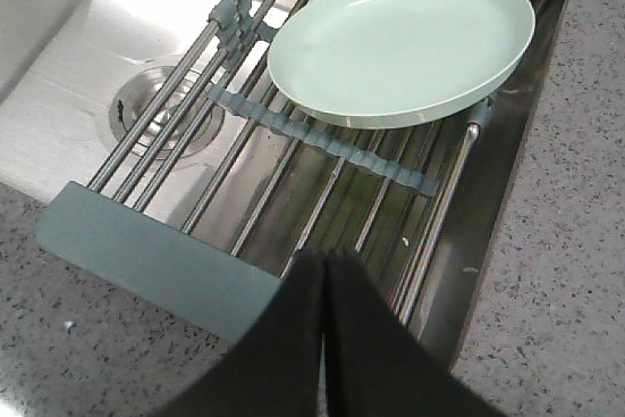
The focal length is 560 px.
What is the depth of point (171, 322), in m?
0.263
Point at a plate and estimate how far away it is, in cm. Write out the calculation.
Location: (400, 48)
Edges: (268, 67), (533, 29)
Span in pixels = √((533 − 268)² + (67 − 29)²) = 268 px
Physical span ≈ 17.8 cm
Depth = focal length × physical span / span in pixels = 560 × 17.8 / 268 = 37.2 cm
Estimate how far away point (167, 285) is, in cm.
26.5
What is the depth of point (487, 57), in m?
0.373
